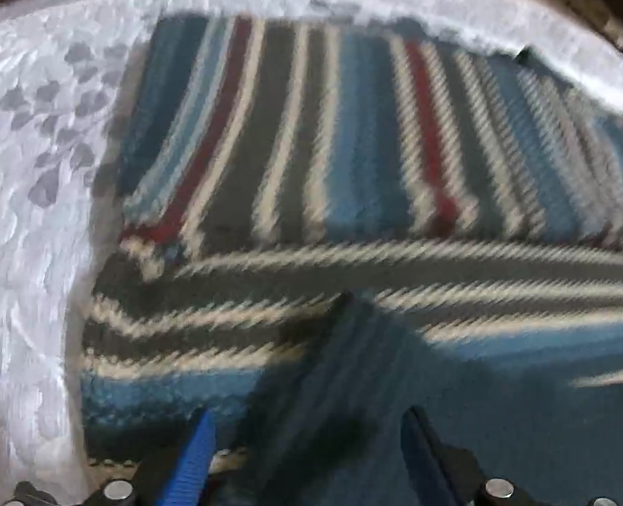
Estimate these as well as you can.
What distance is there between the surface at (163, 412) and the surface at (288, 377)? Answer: 4.9 centimetres
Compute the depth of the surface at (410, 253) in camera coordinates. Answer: 17.2 centimetres
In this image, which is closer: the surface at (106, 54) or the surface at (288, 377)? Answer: The surface at (288, 377)
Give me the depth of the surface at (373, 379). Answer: 13.4 centimetres
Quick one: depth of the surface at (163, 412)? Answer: 12.2 centimetres
